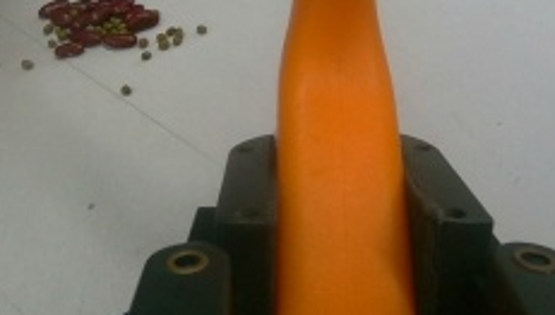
What depth would a depth sensor at the camera report for the orange brush handle at (339, 138)?
Options: 4 inches | 2 inches
Answer: 4 inches
Check: point (315, 308) nearer than 2 inches to camera?
Options: Yes | No
Answer: No
How far off is point (27, 162) from whoever took this picture?
Options: 19 inches | 39 inches | 9 inches | 82 inches
Answer: 9 inches
